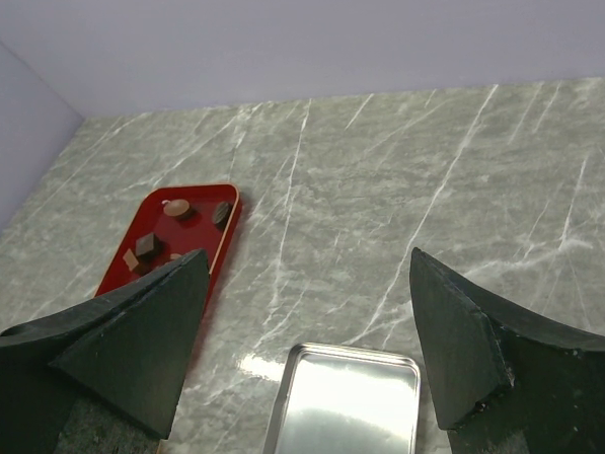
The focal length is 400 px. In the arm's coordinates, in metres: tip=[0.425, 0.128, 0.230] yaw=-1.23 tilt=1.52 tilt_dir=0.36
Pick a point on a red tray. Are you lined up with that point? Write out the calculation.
Red tray: at (193, 233)
Going straight down, the gripper lands at: (422, 388)
Gap right in the picture ≈ -0.258 m
Gap up in the picture ≈ 0.203 m
Picture right, in the arm's axes = (cos(yaw), sin(yaw)) = (cos(-1.23), sin(-1.23)) = (0.334, -0.942)
Picture up, in the arm's axes = (-sin(yaw), cos(yaw)) = (0.942, 0.334)
Move = gap right × picture right + gap up × picture up = -0.258 × (0.334, -0.942) + 0.203 × (0.942, 0.334) = (0.105, 0.311) m
Target = tip + move = (0.425, 0.128) + (0.105, 0.311) = (0.530, 0.439) m
Length of the move = √(0.105² + 0.311²) = 0.328 m
Lined up (within 0.02 m)? 0.328 ≥ 0.02, so no
